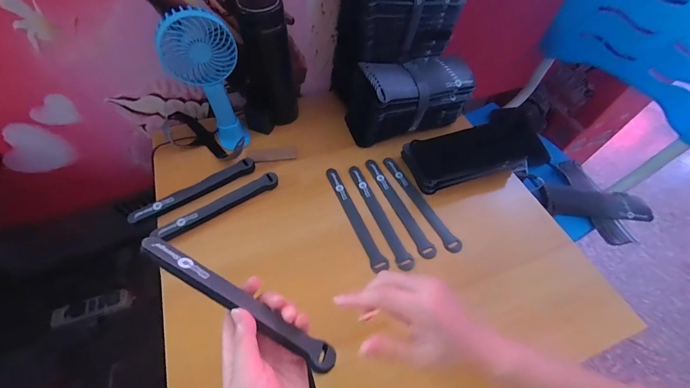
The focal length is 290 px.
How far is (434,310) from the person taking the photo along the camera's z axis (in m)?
0.24

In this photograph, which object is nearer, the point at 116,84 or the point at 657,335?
the point at 116,84

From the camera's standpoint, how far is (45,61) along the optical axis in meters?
0.45

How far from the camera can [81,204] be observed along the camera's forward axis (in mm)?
908

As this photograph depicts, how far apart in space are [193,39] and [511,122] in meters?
0.71

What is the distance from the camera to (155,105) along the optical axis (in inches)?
22.18

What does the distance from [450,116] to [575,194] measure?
0.34 meters

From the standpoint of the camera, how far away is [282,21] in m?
0.47

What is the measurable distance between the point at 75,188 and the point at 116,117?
535 mm

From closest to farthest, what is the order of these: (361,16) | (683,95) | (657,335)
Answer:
(361,16)
(683,95)
(657,335)

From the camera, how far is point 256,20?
0.45 meters

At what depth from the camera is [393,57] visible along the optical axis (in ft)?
1.82

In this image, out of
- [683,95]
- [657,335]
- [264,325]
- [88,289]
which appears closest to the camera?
[264,325]

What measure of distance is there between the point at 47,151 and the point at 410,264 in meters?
0.70

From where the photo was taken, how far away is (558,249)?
1.644 ft

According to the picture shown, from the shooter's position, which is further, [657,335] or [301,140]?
[657,335]

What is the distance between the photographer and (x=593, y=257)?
1153 mm

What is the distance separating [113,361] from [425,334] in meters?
0.94

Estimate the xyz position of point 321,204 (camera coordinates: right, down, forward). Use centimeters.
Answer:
(-4.0, 1.7, 49.2)

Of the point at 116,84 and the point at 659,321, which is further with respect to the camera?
the point at 659,321

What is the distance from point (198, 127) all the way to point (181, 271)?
1.300ft

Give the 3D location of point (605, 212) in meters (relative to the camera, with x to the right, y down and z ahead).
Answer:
(0.565, 0.040, 0.638)

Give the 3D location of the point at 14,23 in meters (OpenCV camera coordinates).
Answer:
(-0.463, -0.238, 0.412)
